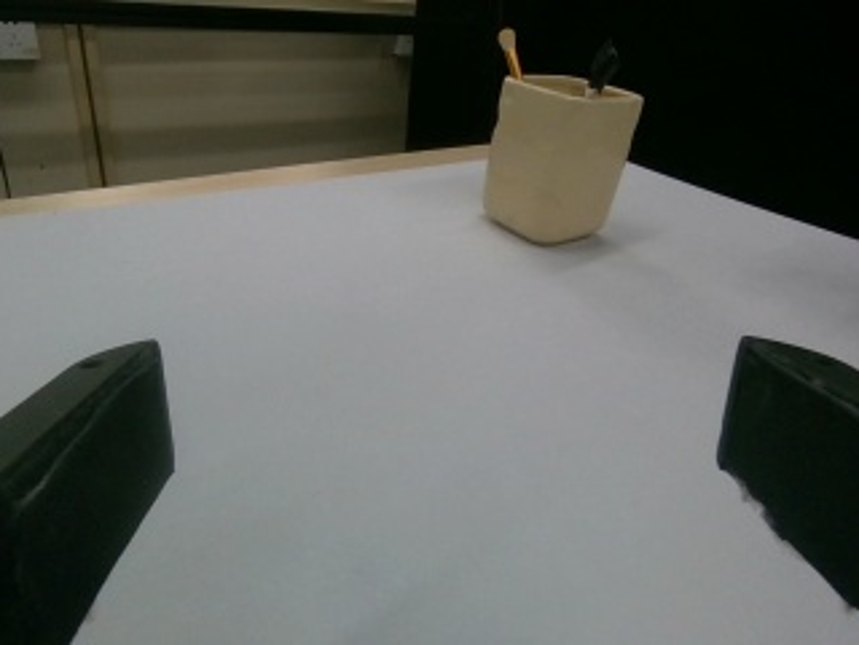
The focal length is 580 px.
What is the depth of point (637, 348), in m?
0.338
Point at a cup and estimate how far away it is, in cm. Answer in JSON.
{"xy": [559, 157], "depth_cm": 40.6}
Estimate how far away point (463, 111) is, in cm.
132.4
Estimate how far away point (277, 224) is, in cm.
43.2
